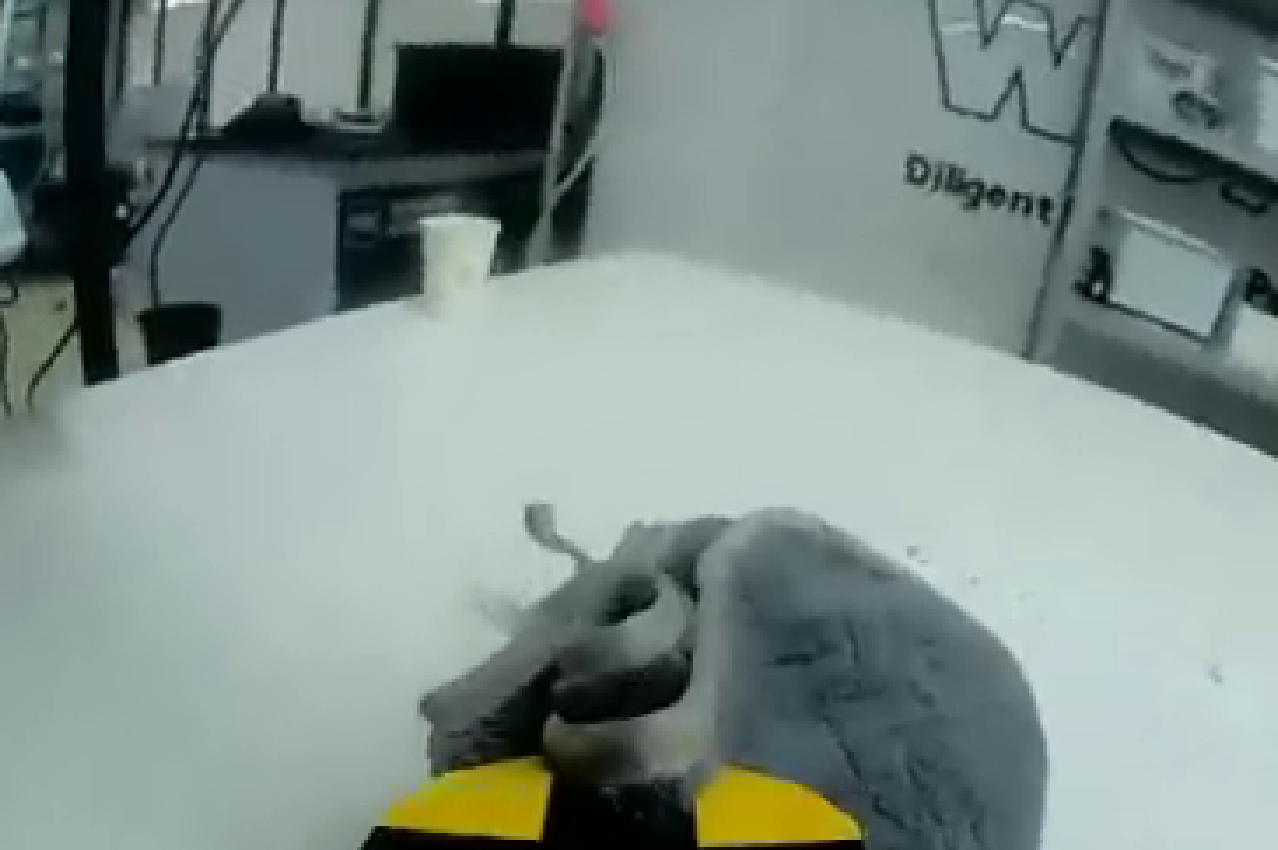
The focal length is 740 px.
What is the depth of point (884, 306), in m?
2.463
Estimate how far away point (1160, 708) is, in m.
0.271
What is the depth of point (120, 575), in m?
0.282
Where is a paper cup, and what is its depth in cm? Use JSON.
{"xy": [460, 243], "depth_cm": 62.2}
